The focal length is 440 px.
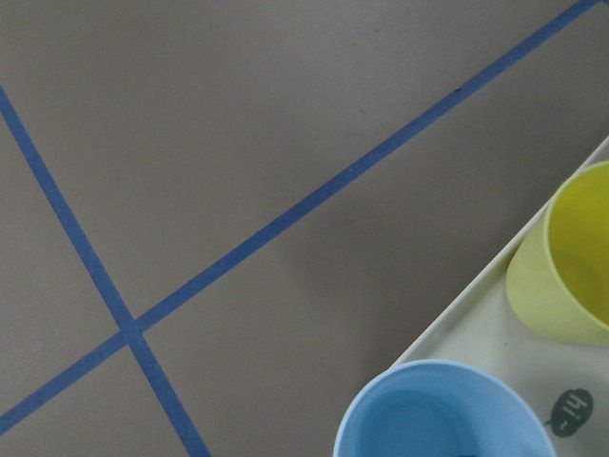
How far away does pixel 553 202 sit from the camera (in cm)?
18.0

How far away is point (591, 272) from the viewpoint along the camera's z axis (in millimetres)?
247

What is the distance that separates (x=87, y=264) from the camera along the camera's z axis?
0.286 meters

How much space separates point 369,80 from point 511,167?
0.112 metres

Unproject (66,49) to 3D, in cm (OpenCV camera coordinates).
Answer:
(-19.1, -14.5, 35.2)

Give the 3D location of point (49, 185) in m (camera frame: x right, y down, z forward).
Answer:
(-0.179, -0.032, 0.309)

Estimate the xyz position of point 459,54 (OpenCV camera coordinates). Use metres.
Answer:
(0.108, -0.124, 0.311)

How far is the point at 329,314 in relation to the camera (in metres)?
0.259

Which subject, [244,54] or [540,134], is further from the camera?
[244,54]

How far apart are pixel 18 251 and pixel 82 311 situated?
66 mm

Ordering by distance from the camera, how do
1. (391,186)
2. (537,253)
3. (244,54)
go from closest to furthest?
1. (537,253)
2. (391,186)
3. (244,54)

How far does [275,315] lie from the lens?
0.860 ft

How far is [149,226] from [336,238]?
0.402 feet

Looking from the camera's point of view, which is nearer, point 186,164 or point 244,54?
point 186,164

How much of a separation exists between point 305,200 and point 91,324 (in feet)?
0.503

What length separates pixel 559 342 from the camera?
237 mm

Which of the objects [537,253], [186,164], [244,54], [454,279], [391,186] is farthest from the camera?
[244,54]

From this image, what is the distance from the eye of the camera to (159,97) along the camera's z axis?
1.070 feet

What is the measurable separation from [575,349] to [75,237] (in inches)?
12.13

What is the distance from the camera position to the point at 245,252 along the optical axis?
0.278 m

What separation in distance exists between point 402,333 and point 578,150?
0.161 metres

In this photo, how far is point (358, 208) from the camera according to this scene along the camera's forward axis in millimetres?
280
